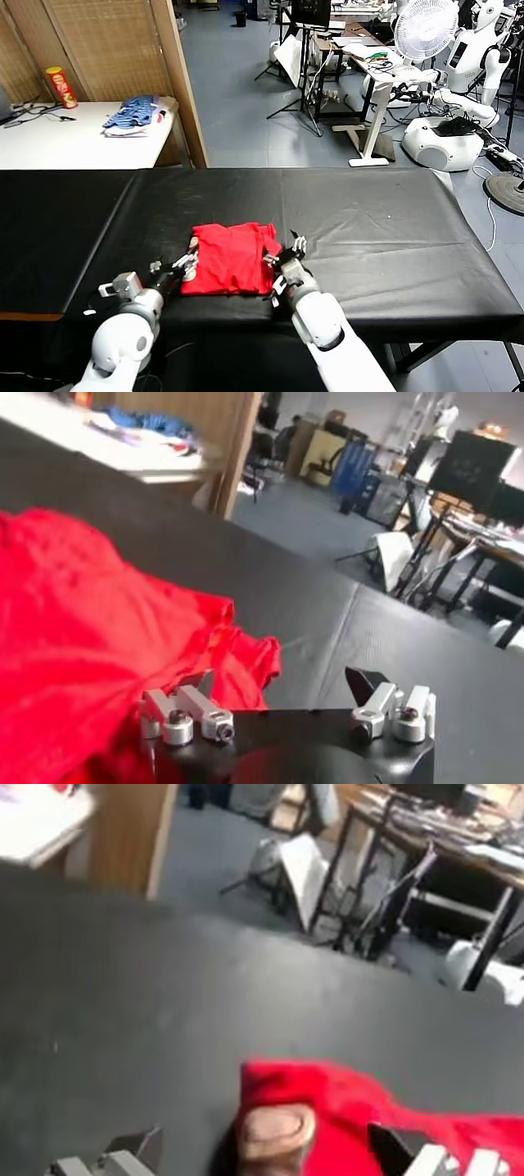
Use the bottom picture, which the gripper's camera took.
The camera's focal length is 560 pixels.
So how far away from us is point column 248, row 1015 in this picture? 43.0 centimetres.
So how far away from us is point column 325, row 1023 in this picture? 46.0 centimetres.
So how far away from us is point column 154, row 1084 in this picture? 31.8 centimetres.
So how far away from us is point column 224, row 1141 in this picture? 29.3 centimetres.
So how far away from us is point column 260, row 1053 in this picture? 38.5 centimetres.
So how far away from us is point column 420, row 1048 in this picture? 47.3 centimetres.
